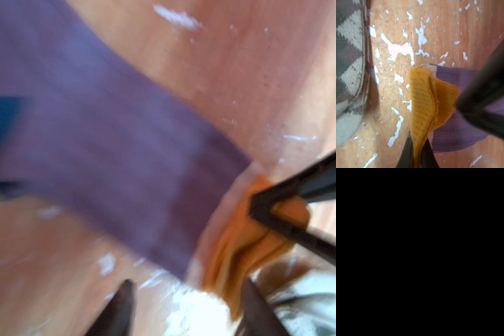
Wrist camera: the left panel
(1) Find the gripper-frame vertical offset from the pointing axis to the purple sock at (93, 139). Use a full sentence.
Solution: To line the gripper up with the purple sock at (93, 139) in its own frame, it must move 5.0 centimeters up.
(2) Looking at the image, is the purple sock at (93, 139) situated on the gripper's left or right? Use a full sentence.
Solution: Horizontally, the purple sock at (93, 139) is offset from the gripper to the left.
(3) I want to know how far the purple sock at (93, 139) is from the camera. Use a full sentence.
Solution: The estimated depth of the purple sock at (93, 139) from the camera is 12.2 centimeters.
